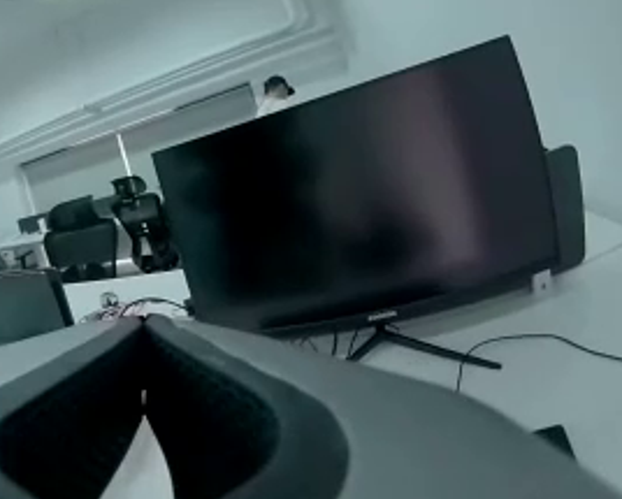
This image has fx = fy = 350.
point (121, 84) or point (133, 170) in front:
point (121, 84)
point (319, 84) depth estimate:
3.21 m
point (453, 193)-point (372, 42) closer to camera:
point (453, 193)
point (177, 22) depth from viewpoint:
2.67 m
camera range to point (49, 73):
2.65 m
